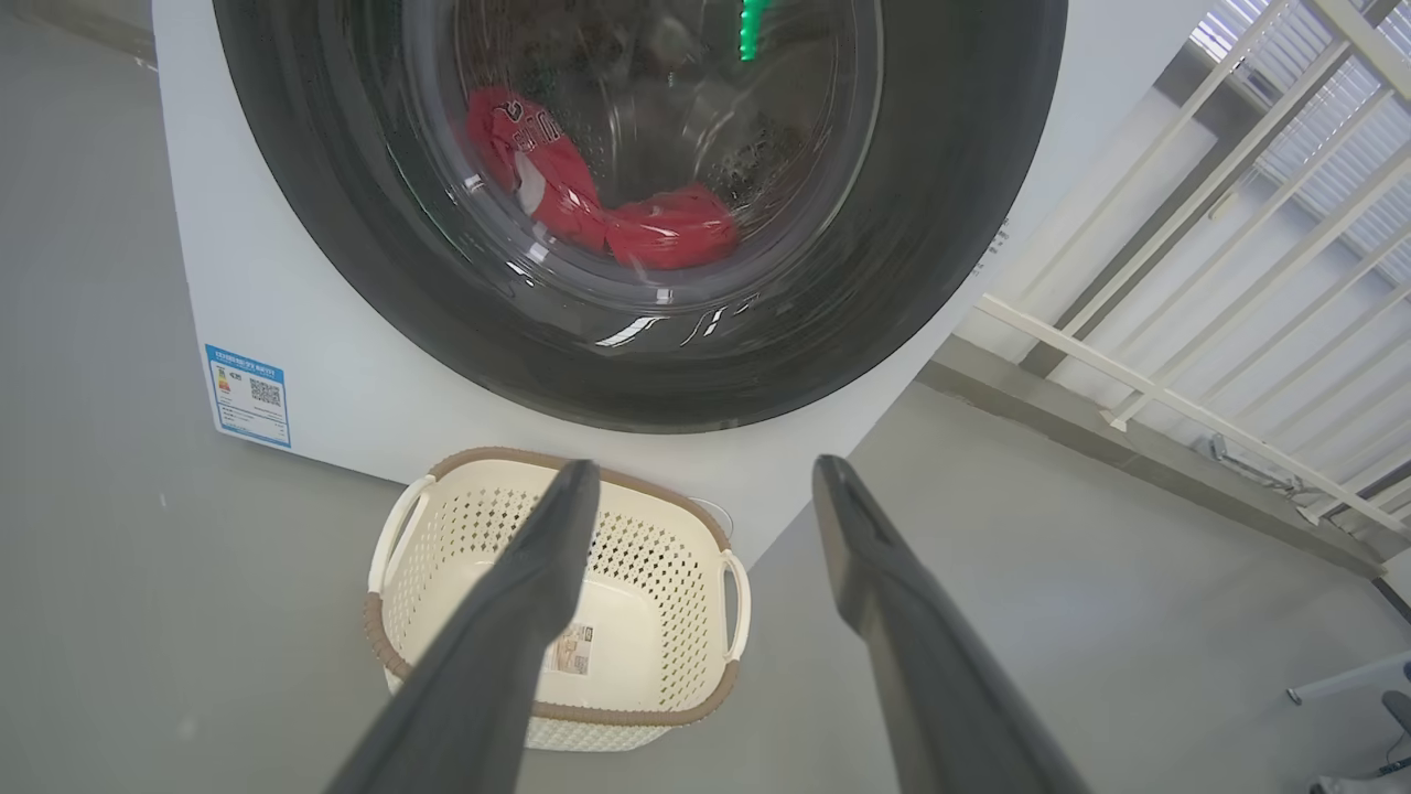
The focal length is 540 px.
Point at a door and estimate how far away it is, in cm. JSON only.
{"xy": [661, 374], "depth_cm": 41.2}
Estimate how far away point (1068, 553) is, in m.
1.00
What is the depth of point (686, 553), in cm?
54.6
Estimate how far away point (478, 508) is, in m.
0.52
